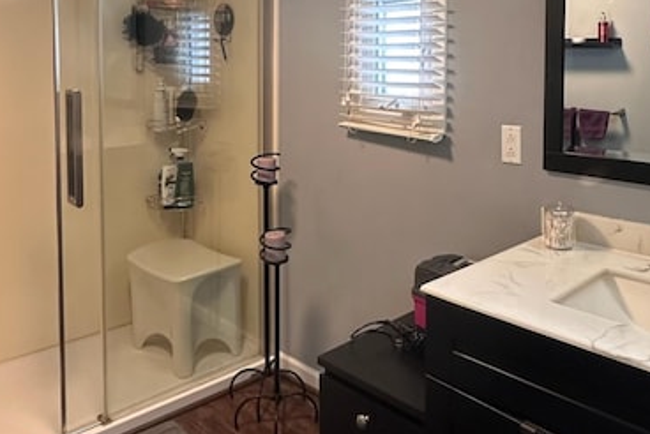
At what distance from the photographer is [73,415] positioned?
9.12ft

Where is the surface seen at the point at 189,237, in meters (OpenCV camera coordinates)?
(-0.61, 0.10, 3.30)

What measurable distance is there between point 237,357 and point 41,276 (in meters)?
1.00

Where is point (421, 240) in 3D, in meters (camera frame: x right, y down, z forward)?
(0.34, 0.08, 2.45)

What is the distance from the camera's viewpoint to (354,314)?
2.80 m

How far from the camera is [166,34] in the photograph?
305cm

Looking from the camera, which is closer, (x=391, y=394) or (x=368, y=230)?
(x=391, y=394)

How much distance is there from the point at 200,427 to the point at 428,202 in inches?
50.8

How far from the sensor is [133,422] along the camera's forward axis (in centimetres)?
282

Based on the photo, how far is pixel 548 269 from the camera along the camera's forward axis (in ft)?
5.67

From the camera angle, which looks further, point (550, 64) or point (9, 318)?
point (9, 318)

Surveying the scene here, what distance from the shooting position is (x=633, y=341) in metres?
1.27

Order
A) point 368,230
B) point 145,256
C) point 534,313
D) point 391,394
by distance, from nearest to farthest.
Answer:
point 534,313, point 391,394, point 368,230, point 145,256

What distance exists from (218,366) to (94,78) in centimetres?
133

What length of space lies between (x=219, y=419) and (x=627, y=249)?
1.78 metres

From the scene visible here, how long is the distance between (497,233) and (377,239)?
58 cm

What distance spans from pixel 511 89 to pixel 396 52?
497 mm

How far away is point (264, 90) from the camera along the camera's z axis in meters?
3.08

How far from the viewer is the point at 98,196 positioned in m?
2.90

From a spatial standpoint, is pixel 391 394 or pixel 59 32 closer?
pixel 391 394

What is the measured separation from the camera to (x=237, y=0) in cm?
304

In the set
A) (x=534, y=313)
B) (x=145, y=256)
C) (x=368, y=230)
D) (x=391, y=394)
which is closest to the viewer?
(x=534, y=313)

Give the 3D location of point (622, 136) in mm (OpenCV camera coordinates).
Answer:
(797, -216, 1821)
